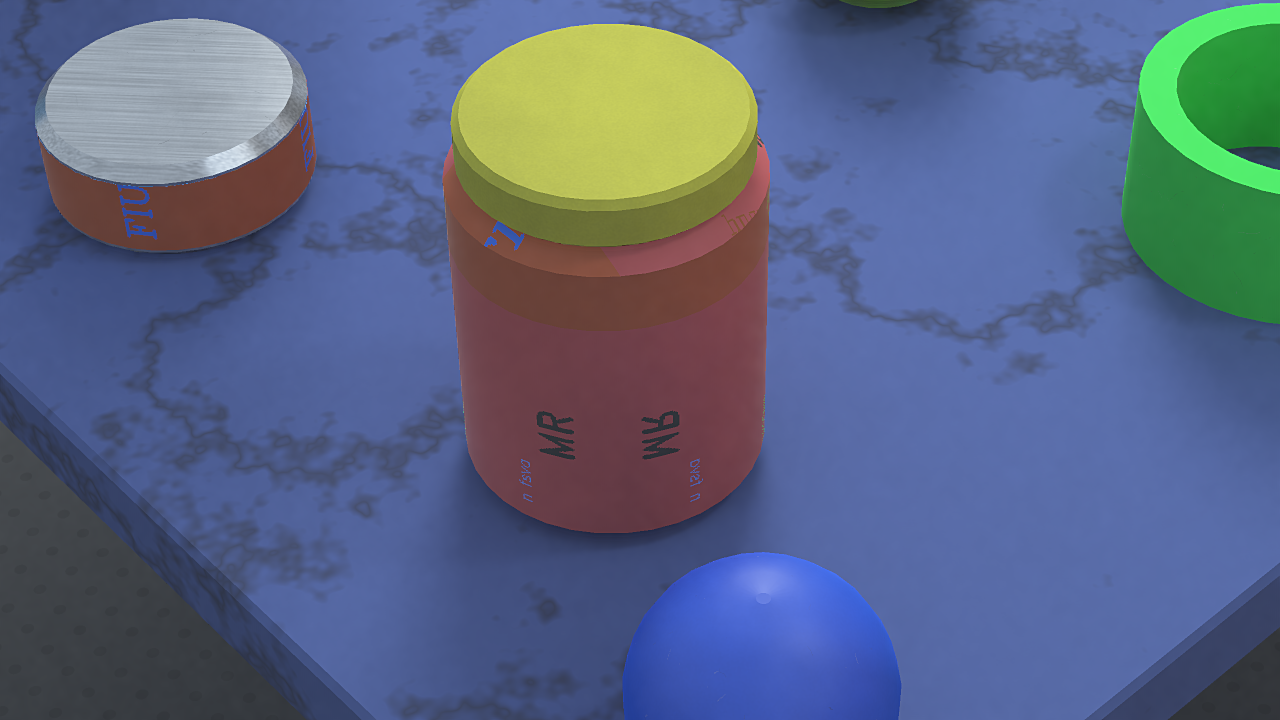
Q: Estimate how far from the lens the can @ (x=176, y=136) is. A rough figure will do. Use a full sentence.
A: The camera sees the can @ (x=176, y=136) at a depth of 756 mm.
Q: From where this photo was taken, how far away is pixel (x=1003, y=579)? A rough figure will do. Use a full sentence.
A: From where the picture was taken, pixel (x=1003, y=579) is about 663 mm away.
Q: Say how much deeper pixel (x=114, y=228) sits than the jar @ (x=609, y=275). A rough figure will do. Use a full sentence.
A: Relative to the jar @ (x=609, y=275), pixel (x=114, y=228) is further back by 153 mm.
